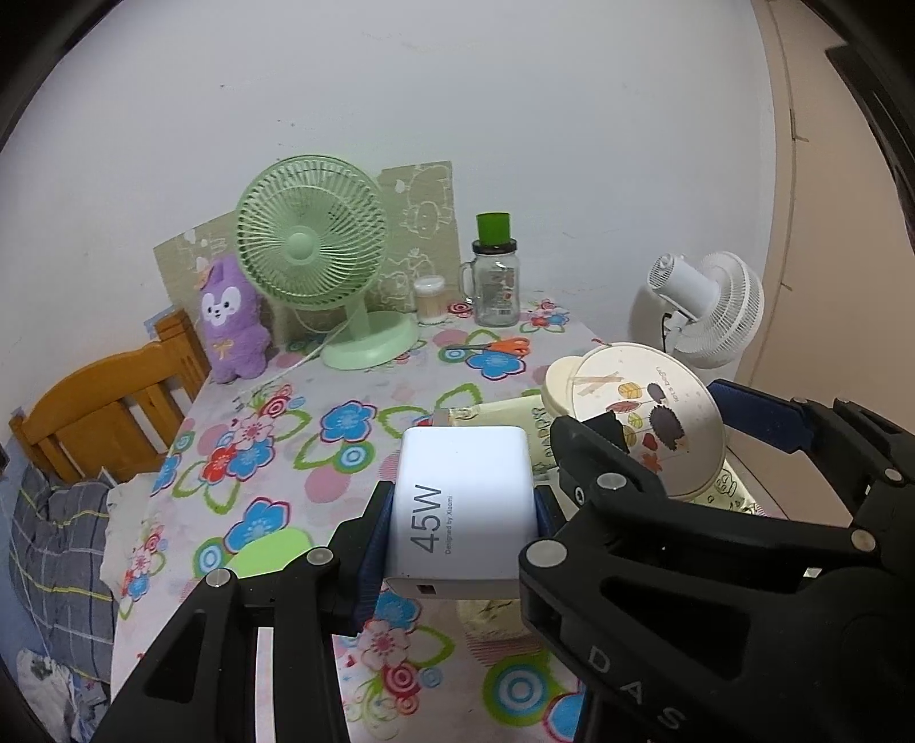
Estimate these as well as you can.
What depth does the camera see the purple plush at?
Its depth is about 19.8 inches.
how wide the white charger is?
I'd put it at 1.7 inches.
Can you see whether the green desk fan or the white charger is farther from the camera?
The green desk fan, I'd say.
